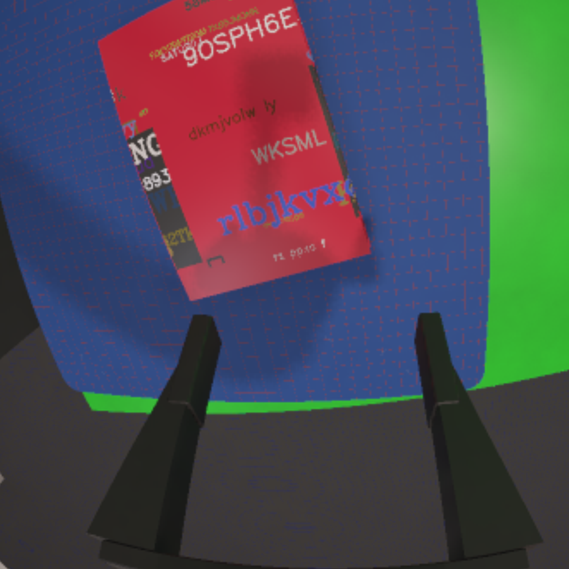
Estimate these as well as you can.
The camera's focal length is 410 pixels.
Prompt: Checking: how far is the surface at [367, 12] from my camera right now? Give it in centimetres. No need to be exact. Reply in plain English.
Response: About 19 cm.

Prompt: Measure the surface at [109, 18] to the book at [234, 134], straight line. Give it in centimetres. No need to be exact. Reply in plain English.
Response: Just about 12 cm.

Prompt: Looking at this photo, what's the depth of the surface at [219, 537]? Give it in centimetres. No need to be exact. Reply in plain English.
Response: Its depth is about 166 cm.

